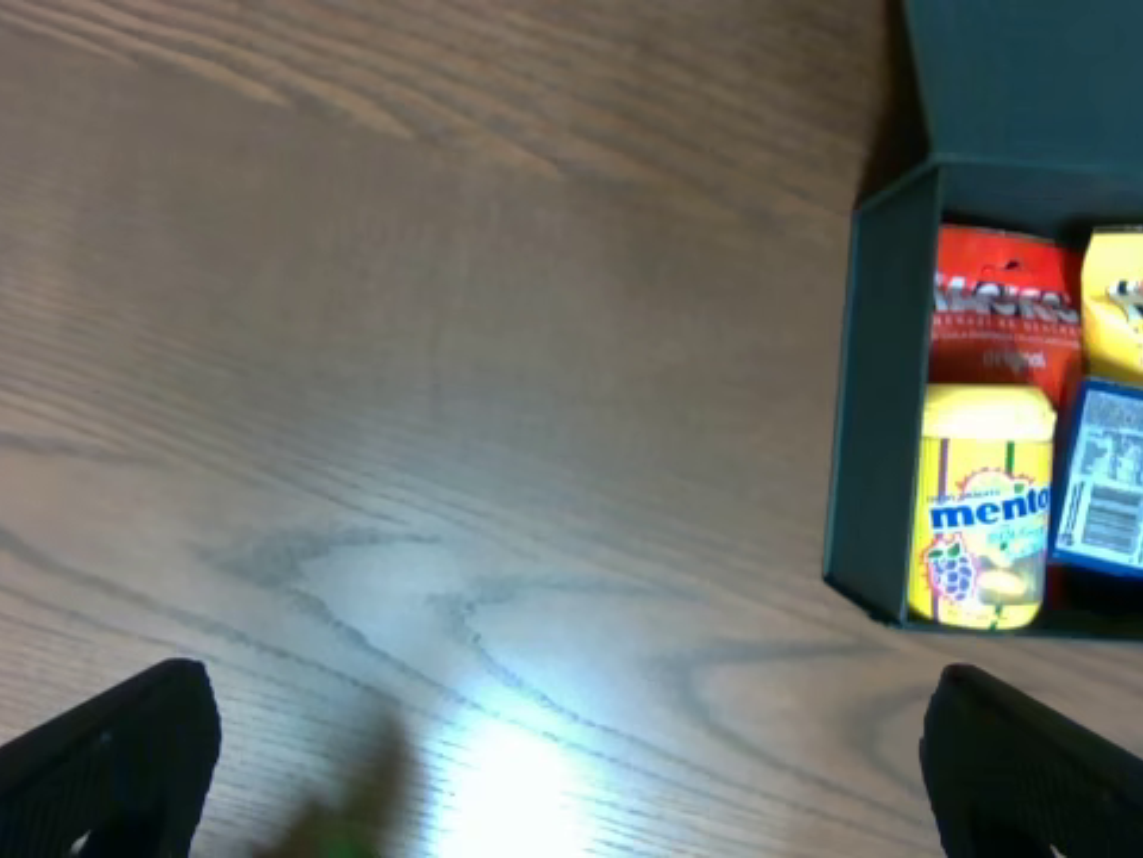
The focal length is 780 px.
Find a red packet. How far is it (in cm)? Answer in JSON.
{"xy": [1010, 275], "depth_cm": 34.4}
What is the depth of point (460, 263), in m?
0.370
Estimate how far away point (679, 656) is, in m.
0.379
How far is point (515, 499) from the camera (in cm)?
37.6
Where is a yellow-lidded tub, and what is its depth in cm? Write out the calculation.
Location: (989, 420)
Edge pixels: (973, 628), (989, 387)
Size in pixels = √((989 - 973)² + (628 - 387)²) = 242 px
True size ≈ 9.1 cm
Distance = focal length · true size / size in pixels = 780 · 9.1 / 242 = 29.3 cm
